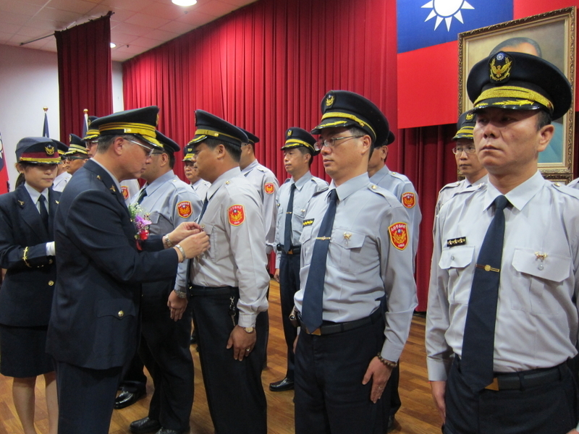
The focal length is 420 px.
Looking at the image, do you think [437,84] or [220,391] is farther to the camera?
[437,84]

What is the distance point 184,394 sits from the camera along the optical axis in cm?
228

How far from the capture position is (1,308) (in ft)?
6.75

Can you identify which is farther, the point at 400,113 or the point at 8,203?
the point at 400,113

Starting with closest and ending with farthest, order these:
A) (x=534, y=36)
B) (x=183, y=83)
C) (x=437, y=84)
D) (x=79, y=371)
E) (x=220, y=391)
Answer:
(x=79, y=371), (x=220, y=391), (x=534, y=36), (x=437, y=84), (x=183, y=83)

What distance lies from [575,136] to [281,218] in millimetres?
2322

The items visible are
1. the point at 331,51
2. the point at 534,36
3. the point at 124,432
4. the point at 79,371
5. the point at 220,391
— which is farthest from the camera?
the point at 331,51

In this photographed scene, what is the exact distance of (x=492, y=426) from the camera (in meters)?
1.05

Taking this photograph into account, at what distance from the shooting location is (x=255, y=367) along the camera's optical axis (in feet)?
6.30

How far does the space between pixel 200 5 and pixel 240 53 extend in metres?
0.85

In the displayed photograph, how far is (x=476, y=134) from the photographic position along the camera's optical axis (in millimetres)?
1158

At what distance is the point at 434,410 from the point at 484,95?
2081mm

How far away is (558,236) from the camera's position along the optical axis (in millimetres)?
1048

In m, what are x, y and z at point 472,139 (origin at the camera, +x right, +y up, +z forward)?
(1.15, 0.49, 2.68)

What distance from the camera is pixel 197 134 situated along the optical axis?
205 cm

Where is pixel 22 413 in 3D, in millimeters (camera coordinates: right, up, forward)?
(-1331, -981, 2121)

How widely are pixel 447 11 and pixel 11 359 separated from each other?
4213 millimetres

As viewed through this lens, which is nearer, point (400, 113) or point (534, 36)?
point (534, 36)

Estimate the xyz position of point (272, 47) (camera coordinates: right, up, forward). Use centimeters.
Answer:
(-24, 237, 593)

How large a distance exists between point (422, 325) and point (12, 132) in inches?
315

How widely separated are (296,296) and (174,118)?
275 inches

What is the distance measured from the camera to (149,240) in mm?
2047

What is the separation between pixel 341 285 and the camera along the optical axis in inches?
59.2
